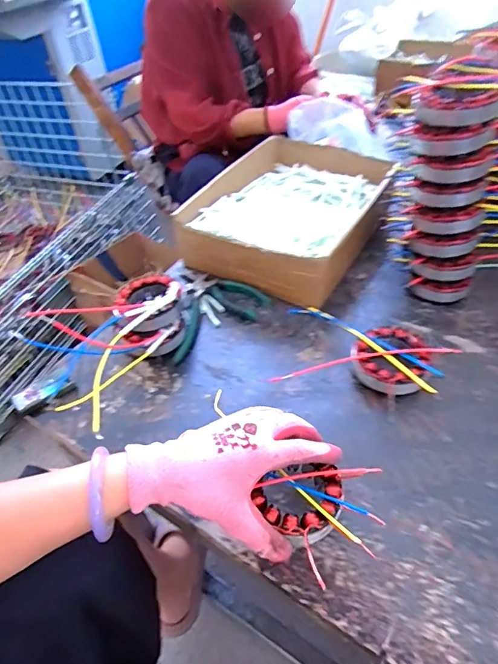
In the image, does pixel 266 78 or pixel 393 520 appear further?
pixel 266 78

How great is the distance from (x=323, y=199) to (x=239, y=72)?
46.7 cm

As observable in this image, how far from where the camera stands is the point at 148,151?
1.14m

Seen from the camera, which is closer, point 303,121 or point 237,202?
point 237,202

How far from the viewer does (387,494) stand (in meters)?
0.41

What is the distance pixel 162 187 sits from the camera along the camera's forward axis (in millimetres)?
1158

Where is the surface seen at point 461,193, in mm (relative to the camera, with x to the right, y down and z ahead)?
(248, -162, 509)

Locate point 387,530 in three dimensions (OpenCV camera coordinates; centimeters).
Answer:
(12.5, 17.9, 39.3)

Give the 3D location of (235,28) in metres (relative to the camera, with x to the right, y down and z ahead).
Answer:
(-0.031, -0.692, 0.993)

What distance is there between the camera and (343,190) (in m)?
0.74

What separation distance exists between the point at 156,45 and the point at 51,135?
0.59m

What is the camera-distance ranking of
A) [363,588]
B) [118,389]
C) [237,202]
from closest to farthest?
1. [363,588]
2. [118,389]
3. [237,202]

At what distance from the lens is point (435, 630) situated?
13.28 inches

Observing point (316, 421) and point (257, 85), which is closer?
point (316, 421)

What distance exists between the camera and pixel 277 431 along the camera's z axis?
37.0 cm

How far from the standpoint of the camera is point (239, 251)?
58.9 cm

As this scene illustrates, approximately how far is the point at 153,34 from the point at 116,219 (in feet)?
1.76

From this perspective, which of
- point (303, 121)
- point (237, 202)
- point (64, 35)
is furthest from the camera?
point (64, 35)

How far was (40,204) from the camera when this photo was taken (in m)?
1.51

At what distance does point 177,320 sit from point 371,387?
245mm

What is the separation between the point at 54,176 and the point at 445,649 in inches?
61.79

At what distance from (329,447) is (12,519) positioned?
0.25 meters

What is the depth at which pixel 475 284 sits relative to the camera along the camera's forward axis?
615mm
